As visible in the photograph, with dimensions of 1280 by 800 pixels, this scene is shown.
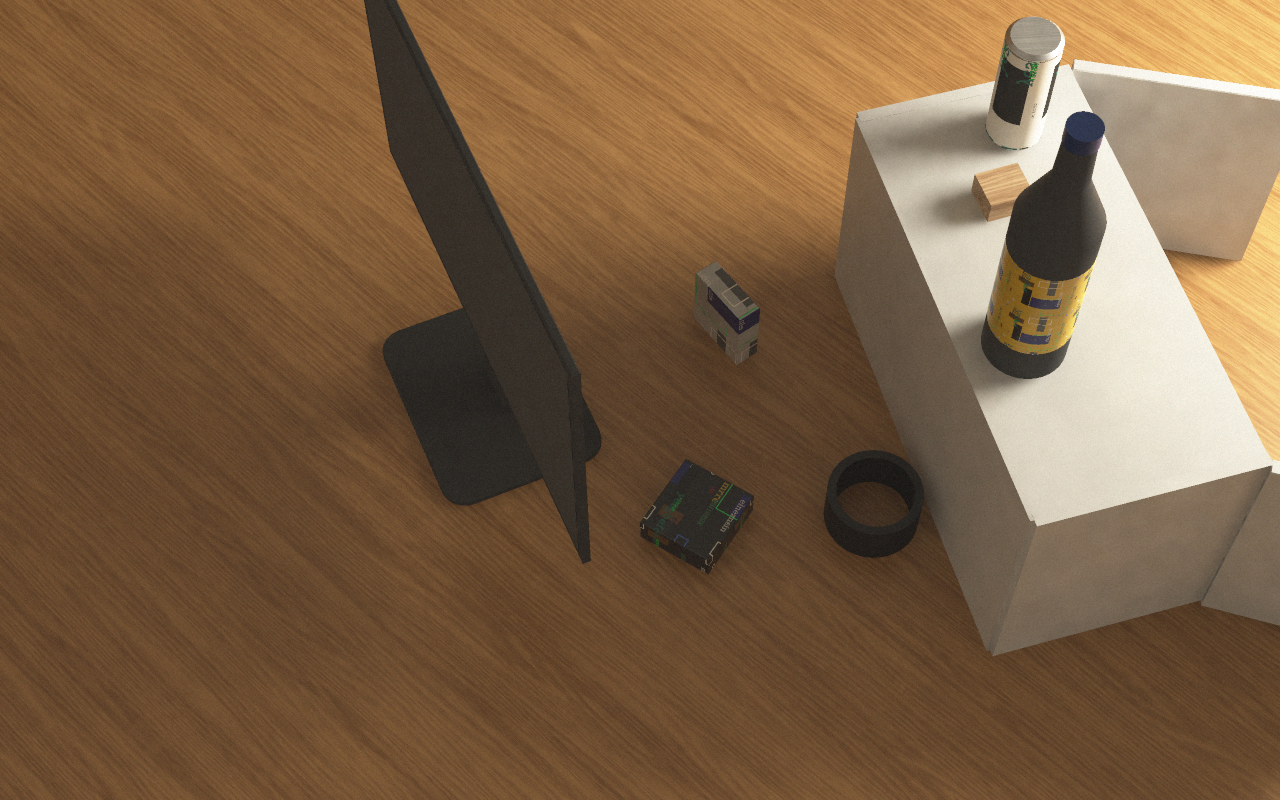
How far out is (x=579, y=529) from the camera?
1.831m

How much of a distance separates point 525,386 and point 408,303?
36.5 centimetres

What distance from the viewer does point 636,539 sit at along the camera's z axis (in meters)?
2.010

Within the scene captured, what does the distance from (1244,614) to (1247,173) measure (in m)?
0.445

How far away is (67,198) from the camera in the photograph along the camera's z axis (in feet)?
7.319

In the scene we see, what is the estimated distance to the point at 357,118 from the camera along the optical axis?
2287 millimetres

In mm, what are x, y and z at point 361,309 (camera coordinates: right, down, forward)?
(-292, -95, 2153)

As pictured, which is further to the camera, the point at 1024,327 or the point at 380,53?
the point at 380,53

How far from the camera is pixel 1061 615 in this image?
1.905m

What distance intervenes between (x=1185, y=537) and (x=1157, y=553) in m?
0.030

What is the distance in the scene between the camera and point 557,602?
6.477ft

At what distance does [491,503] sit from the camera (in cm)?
203.1

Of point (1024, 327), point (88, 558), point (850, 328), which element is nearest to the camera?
point (1024, 327)

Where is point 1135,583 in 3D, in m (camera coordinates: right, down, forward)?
(0.457, 0.169, 1.889)

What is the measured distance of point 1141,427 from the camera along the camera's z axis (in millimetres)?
1770

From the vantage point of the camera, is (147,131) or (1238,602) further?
(147,131)

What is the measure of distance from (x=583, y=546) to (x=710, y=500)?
7.47 inches
